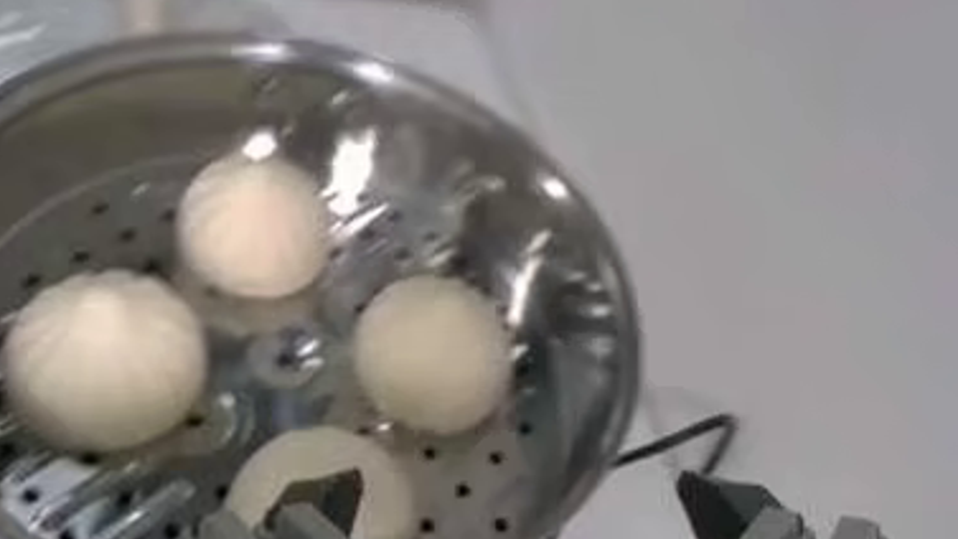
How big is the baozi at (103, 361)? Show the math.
Actual size ≈ 7.3 cm
Opposite edges: (78, 274), (128, 448)
Apparent size = √((128 − 78)² + (448 − 274)²) = 181 px
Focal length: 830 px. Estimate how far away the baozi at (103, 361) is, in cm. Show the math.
Distance = focal length × actual size / apparent size = 830 × 7.3 / 181 = 33.5 cm
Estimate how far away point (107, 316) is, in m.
0.325
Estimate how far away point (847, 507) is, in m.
0.461
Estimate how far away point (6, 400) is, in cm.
33.8
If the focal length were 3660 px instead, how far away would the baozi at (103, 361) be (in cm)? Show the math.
Distance = focal length × actual size / apparent size = 3660 × 7.3 / 181 = 147.6 cm
